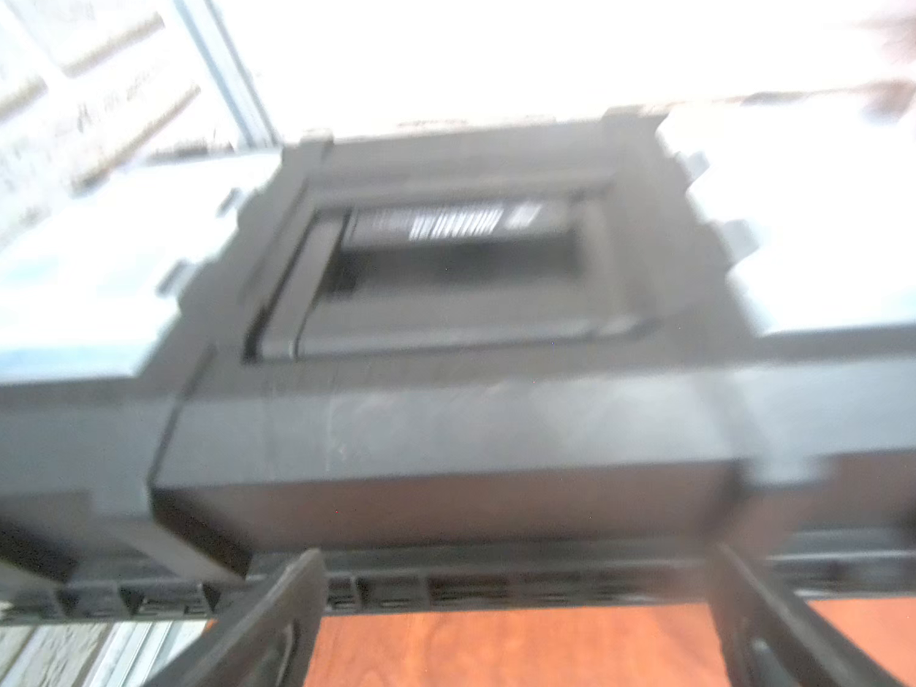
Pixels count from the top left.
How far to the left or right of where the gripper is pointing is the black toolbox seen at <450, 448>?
left: 0.020 m
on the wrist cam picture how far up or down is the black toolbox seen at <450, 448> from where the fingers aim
up: 0.008 m
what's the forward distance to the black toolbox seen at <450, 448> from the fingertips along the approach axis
0.026 m
